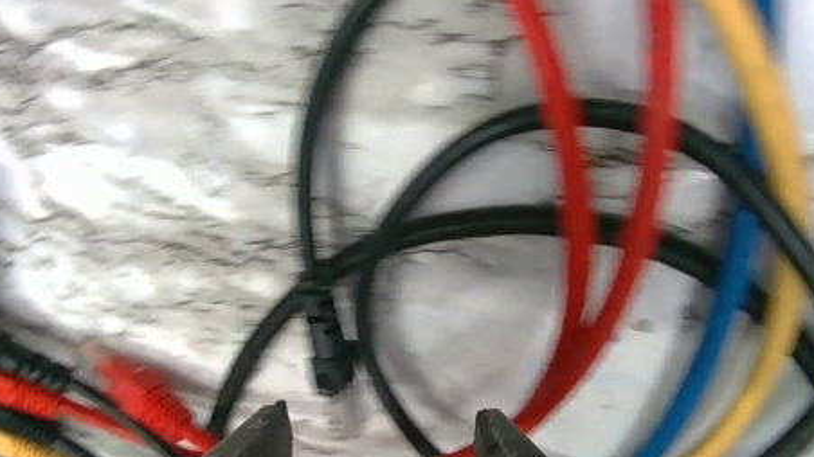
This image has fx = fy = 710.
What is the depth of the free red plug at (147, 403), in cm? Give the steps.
Real size ≈ 1.5 cm
Opposite edges: (133, 418), (170, 381)
Size in pixels = √((170 − 133)² + (418 − 381)²) = 52 px
Depth = focal length × real size ÷ size in pixels = 710 × 1.5 ÷ 52 = 20.5 cm
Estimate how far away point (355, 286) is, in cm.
17.4
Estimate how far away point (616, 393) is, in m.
0.179
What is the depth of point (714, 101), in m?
0.133
